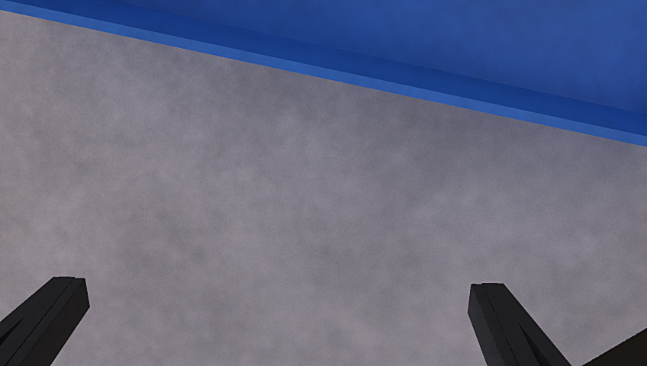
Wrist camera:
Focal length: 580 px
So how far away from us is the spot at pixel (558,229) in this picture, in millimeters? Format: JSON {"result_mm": 277}
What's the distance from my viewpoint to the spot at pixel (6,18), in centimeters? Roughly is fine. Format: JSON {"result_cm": 26}
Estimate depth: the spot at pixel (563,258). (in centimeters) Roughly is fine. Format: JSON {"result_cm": 28}
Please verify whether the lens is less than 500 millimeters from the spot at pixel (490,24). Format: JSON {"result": true}
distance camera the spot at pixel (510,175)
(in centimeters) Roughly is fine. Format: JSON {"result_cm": 27}
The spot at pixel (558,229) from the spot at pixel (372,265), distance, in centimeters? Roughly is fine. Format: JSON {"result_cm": 9}
